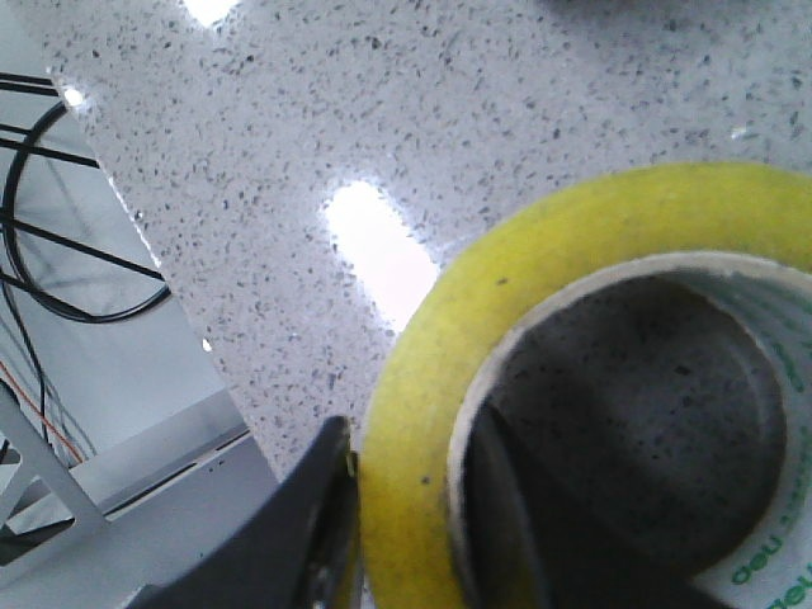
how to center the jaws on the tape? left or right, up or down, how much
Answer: right: 4.5 cm, up: 4.7 cm
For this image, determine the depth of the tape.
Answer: 9.2 cm
